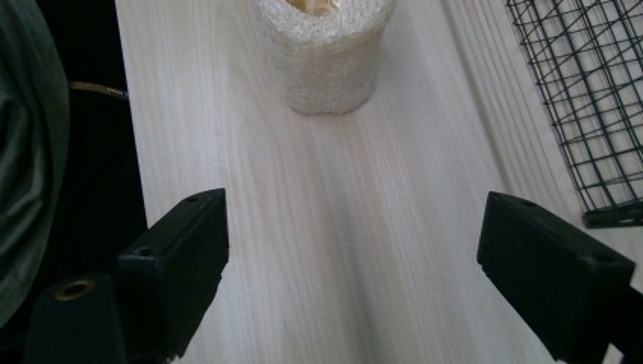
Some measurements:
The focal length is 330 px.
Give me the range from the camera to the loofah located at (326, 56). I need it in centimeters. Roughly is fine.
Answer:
roughly 14 centimetres
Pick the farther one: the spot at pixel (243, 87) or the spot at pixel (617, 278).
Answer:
the spot at pixel (243, 87)
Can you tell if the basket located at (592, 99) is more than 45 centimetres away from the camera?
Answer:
no
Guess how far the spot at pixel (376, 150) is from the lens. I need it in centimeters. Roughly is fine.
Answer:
roughly 19 centimetres
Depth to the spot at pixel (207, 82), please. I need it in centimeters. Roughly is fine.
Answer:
roughly 21 centimetres
